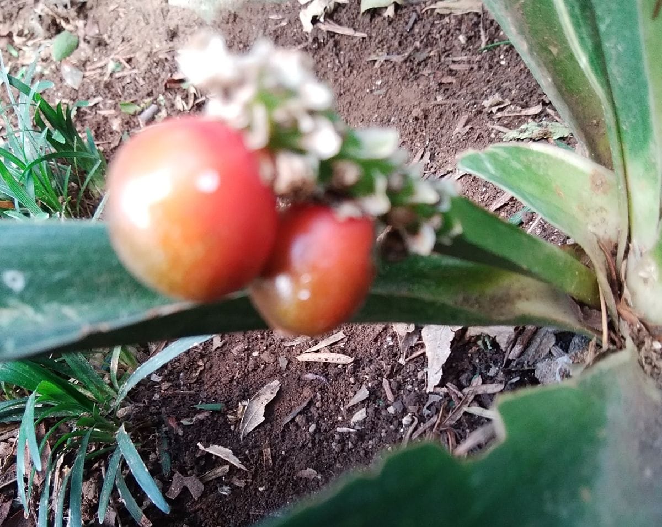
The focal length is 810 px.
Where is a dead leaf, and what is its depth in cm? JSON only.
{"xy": [538, 132], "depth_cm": 50.9}
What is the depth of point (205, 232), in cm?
22.8
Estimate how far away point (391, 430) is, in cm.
44.4
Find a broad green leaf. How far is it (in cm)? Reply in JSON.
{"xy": [559, 193], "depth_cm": 38.5}
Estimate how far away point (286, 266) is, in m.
0.245
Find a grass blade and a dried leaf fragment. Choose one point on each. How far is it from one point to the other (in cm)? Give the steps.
Grass blade: at (159, 361), depth ≈ 45.9 cm
Dried leaf fragment: at (436, 351), depth ≈ 45.8 cm
Gap in the image plane ≈ 15.6 cm
Depth gap = 45.9 - 45.8 = 0.1 cm
Straight-line distance = √(gap in the image plane² + depth gap²) = √(15.6² + 0.1²) = 15.6 cm
